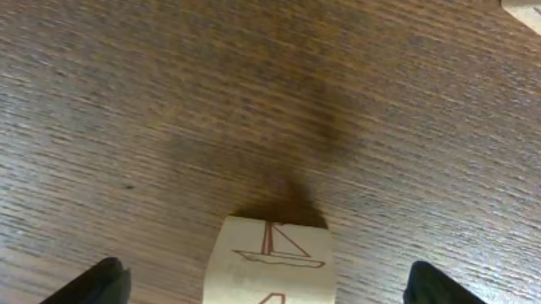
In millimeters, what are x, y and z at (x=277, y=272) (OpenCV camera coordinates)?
(1, 24, 91)

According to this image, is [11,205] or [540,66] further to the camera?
[11,205]

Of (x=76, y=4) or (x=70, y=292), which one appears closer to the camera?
(x=70, y=292)

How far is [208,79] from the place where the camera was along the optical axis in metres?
0.119

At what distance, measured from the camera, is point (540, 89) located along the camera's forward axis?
0.113 m

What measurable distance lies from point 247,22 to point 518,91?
0.074 metres

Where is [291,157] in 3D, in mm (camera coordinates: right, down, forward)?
(6, 1, 123)

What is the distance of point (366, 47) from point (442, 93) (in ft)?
0.078

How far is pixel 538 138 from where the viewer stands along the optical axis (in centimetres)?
11.7

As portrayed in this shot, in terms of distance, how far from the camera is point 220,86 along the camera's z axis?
11.9 centimetres

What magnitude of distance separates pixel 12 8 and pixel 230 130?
7.0cm

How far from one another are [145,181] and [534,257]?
0.115 m

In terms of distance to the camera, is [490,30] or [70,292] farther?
[490,30]

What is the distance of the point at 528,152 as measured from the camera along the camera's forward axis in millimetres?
118

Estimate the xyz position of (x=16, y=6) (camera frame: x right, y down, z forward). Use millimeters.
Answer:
(-71, -41, 117)

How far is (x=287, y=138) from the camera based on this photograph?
12.2 centimetres

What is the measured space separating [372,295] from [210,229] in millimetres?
53

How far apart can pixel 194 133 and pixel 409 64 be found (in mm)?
61

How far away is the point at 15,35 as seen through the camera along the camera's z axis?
4.70 inches

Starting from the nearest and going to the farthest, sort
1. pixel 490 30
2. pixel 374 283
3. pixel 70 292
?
pixel 70 292
pixel 490 30
pixel 374 283

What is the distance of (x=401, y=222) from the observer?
0.416ft

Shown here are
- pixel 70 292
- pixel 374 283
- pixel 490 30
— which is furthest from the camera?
pixel 374 283

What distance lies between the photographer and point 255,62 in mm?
116
